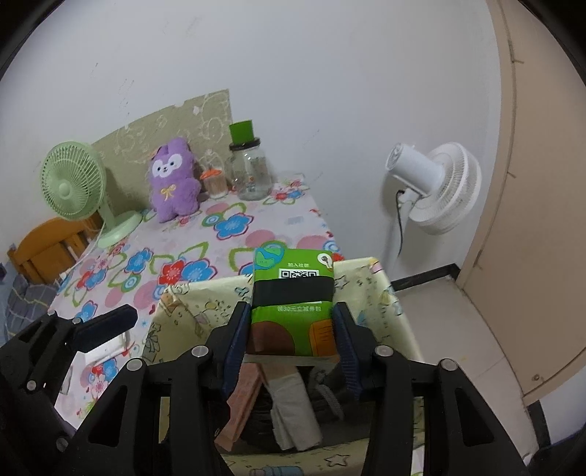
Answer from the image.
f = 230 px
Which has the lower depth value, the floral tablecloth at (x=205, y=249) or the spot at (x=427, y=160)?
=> The floral tablecloth at (x=205, y=249) is nearer.
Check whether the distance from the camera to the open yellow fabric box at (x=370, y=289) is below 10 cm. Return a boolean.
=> false
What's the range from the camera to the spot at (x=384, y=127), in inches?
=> 23 in from the camera.
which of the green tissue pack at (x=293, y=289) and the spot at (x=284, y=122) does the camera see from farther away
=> The more distant is the spot at (x=284, y=122).
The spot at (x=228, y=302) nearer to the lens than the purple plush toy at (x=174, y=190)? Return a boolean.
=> true
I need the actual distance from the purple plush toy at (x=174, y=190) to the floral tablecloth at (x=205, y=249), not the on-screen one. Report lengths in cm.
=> Close to 21 cm.
